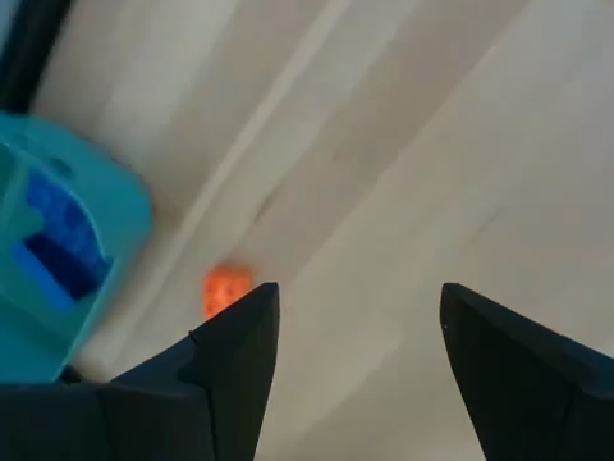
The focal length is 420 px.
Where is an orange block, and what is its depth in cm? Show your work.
Pixel: (227, 291)
Opposite edges: (202, 299), (248, 268)
Size in pixels = √((248 - 202)² + (299 - 268)²) = 55 px
Real size ≈ 4.1 cm
Distance = focal length × real size / size in pixels = 420 × 4.1 / 55 = 31.3 cm
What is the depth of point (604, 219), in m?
0.258
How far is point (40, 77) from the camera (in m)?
0.301
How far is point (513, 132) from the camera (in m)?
0.254
